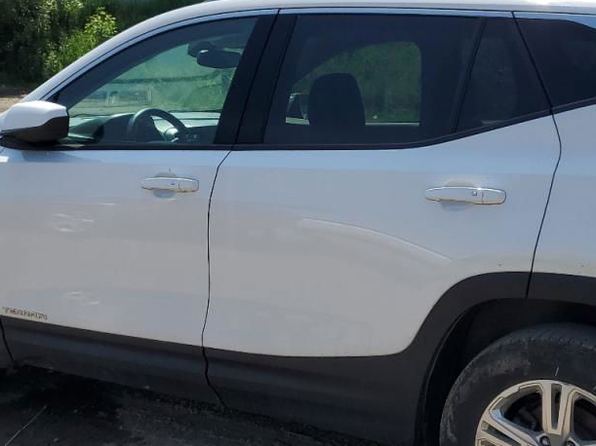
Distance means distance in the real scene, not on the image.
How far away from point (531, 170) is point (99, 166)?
6.21 ft

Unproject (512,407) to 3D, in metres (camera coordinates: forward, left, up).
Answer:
(3.32, -0.73, -0.63)

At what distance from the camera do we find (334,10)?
3.91 metres

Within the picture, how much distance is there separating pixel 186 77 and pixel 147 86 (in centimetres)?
21

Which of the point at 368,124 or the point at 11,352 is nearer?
the point at 368,124

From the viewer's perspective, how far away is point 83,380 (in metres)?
5.35

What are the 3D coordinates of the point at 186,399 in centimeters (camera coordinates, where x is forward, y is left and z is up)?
(476, 52, -84)

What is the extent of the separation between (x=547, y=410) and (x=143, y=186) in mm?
1843

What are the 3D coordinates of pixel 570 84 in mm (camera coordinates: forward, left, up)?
(3248, -889, 455)

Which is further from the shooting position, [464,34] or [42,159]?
[42,159]

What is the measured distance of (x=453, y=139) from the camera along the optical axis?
3414 millimetres

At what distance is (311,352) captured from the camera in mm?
3696

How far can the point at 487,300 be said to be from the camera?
325 centimetres

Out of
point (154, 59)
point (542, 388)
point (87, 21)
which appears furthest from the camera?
point (87, 21)

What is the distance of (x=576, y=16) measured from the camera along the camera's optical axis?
3.30 m

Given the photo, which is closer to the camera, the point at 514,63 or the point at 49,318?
the point at 514,63

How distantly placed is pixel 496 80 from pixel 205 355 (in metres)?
1.57

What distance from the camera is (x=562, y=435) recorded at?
10.4 feet

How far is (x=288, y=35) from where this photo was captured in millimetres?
4006

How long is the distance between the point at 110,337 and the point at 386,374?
1.34 meters

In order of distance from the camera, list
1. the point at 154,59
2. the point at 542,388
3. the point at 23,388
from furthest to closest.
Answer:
the point at 23,388 → the point at 154,59 → the point at 542,388

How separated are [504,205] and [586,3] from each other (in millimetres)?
745

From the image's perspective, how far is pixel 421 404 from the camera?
3502 mm
